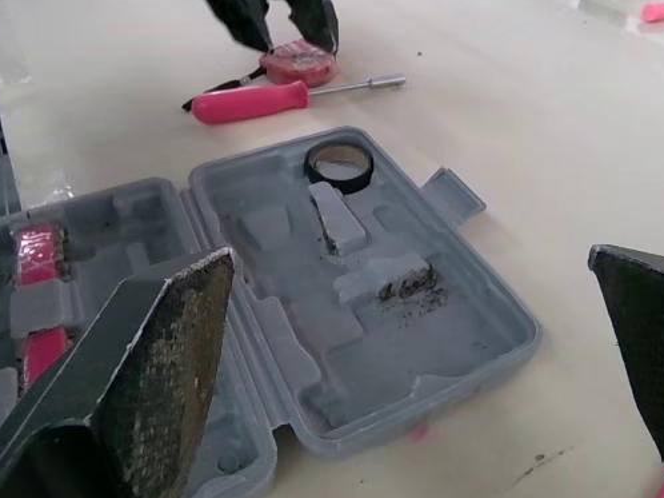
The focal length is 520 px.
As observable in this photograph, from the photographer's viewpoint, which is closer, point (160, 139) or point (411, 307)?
point (411, 307)

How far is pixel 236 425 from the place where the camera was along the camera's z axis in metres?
0.210

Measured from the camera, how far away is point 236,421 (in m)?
0.211

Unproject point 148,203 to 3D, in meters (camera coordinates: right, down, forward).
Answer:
(-0.104, -0.026, 0.303)

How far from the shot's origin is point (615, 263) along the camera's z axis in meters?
0.089

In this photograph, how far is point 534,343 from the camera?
0.721 feet

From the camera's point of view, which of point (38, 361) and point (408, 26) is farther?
point (408, 26)

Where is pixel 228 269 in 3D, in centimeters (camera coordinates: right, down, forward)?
(-1.9, 0.4, 9.8)

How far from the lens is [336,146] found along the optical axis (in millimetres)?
330

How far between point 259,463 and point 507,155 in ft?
0.832

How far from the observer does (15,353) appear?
24.2cm

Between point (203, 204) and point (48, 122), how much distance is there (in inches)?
7.31

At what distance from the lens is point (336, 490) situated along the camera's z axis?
200 mm

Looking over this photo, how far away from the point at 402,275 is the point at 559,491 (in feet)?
0.370

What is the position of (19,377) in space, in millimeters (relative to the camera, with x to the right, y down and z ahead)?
(-133, 55, 231)

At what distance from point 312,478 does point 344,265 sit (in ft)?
0.344

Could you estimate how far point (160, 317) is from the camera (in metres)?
0.069

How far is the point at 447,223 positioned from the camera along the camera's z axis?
0.273 meters

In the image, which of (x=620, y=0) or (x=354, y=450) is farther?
(x=620, y=0)

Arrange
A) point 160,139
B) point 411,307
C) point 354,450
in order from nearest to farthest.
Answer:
1. point 354,450
2. point 411,307
3. point 160,139

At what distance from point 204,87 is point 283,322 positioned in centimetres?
25.6

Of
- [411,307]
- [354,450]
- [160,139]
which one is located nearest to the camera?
[354,450]

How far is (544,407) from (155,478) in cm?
19.1
